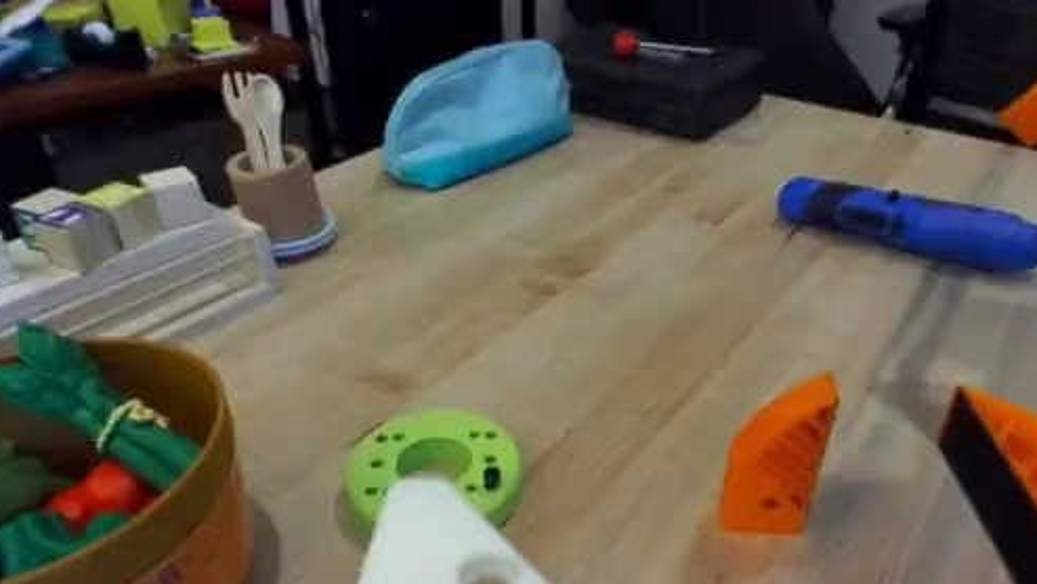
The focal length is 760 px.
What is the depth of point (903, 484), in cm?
41.1
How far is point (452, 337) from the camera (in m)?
0.512
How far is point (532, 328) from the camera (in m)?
0.522
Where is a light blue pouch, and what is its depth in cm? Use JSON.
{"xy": [479, 114], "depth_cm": 71.4}
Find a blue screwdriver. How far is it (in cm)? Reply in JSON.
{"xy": [964, 234], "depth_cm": 58.2}
